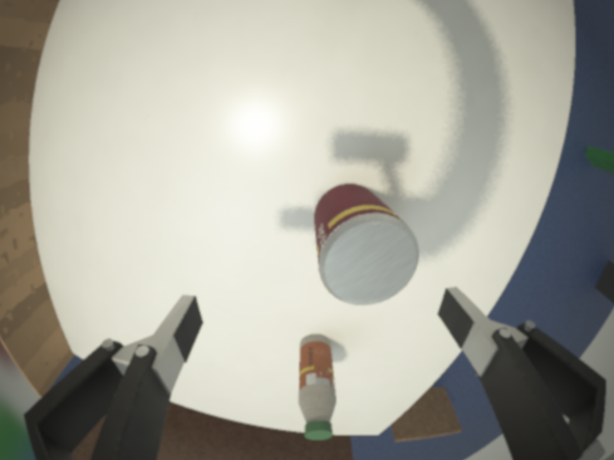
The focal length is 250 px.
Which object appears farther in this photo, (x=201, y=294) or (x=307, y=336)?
(x=307, y=336)

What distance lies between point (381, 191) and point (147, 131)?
27.0 cm

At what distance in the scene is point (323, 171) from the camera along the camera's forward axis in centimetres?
25.3

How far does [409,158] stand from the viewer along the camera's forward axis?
248 millimetres

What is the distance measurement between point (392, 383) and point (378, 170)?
0.380 metres

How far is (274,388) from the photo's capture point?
387 millimetres

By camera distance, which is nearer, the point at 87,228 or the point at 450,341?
the point at 87,228

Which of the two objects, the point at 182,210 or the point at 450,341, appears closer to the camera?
the point at 182,210

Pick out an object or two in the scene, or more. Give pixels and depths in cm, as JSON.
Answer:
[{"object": "can", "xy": [362, 246], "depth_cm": 16.3}, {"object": "bottle", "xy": [317, 386], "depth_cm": 24.9}]

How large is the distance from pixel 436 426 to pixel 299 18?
6.477 ft

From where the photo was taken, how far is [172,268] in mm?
295

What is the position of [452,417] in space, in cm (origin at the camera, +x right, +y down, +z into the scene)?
(102.6, 131.1, 122.0)

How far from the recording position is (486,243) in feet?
0.936

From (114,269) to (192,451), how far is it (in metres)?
0.557

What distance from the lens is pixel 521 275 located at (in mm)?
1144

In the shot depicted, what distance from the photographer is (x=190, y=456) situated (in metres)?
0.428

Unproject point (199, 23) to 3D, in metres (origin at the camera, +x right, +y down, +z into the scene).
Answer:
(-0.114, -0.221, 0.189)

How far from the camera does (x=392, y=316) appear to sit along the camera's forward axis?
324mm
